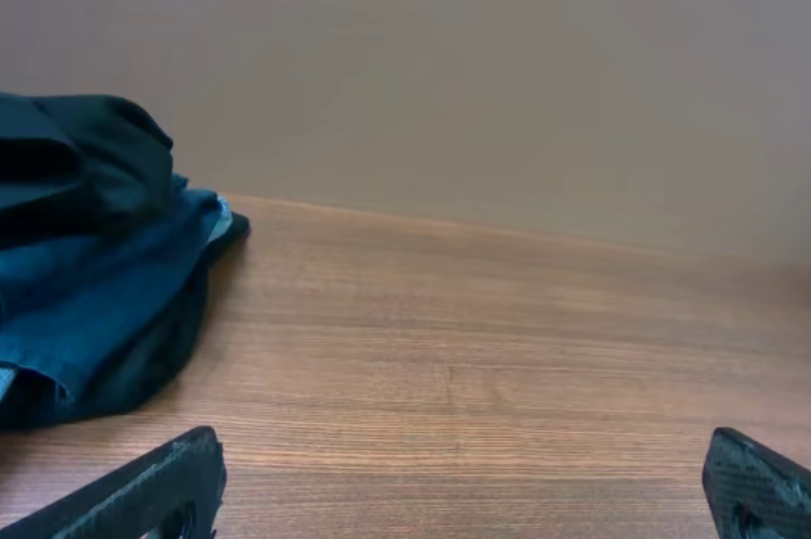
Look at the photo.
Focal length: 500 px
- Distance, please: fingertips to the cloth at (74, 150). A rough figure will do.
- Roughly 0.29 m.
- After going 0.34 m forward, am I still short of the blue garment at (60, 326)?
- no
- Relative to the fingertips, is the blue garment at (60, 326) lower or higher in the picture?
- The blue garment at (60, 326) is higher in the picture.
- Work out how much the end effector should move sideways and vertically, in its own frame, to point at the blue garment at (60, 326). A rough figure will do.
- Go 0.22 m to the left and 0.07 m down.
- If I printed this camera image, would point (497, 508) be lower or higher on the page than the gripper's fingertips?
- Point (497, 508) is lower in the camera image.
